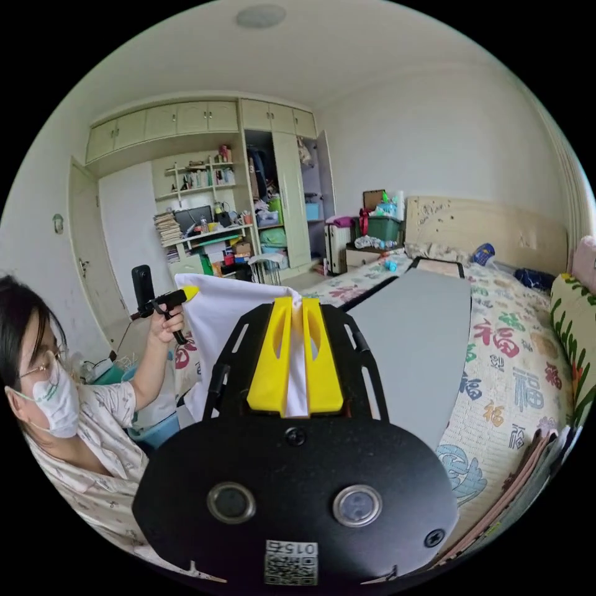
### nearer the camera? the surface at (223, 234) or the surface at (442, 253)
the surface at (442, 253)

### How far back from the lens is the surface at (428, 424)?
0.30 m

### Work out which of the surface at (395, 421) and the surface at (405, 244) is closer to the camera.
the surface at (395, 421)

